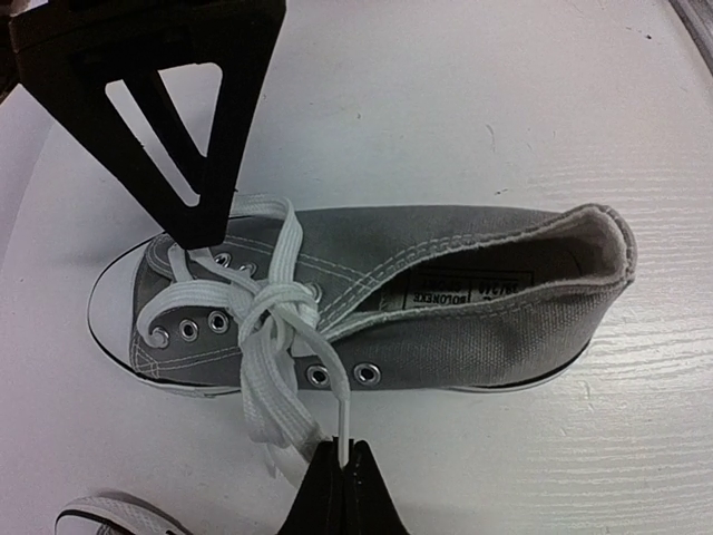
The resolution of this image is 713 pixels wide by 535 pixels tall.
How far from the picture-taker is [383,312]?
0.113 metres

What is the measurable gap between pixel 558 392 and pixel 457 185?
0.102 m

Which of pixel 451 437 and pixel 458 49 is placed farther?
pixel 458 49

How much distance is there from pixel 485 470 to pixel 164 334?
14.6cm

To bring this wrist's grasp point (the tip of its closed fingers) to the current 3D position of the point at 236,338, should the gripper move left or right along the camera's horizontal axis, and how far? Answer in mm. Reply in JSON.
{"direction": "left", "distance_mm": 42}

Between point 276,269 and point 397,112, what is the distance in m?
0.122

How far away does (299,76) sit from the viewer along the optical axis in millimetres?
234

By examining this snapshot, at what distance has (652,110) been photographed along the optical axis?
0.467 feet

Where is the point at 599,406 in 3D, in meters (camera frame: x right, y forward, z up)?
(0.100, 0.120, -0.058)

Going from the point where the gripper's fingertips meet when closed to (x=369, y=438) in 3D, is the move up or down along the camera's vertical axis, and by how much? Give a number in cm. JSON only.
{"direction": "down", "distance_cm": 2.4}

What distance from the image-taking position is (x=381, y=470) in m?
0.143

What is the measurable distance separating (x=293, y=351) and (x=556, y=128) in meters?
0.159

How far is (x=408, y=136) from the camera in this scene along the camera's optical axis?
0.188 m

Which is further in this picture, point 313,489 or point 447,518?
point 447,518

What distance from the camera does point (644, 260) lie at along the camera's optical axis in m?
0.129

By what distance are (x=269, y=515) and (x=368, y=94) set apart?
0.232 meters

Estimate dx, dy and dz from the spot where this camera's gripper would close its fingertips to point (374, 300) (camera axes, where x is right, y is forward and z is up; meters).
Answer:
(0.008, 0.023, 0.039)

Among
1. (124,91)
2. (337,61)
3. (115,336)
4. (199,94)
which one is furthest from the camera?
(124,91)

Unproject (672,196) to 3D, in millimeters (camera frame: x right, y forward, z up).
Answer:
(151, 129, 30)

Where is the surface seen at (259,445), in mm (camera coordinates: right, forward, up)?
(-42, 165, -89)

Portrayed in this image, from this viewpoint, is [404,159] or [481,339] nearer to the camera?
[481,339]

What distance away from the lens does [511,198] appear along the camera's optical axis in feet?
0.522

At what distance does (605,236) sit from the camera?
0.240 feet

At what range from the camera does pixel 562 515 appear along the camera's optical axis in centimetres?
11.1

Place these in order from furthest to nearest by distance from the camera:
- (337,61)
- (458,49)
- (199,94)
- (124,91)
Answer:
(124,91)
(199,94)
(337,61)
(458,49)

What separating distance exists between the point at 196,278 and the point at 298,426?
0.250 ft

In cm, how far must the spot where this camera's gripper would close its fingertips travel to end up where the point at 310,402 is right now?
7.1
